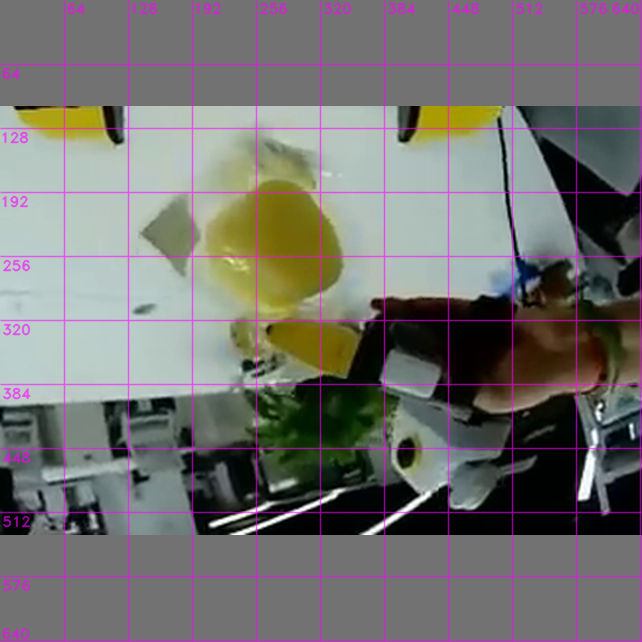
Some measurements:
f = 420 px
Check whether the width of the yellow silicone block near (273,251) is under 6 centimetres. no
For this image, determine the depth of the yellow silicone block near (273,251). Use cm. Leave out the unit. 22.8
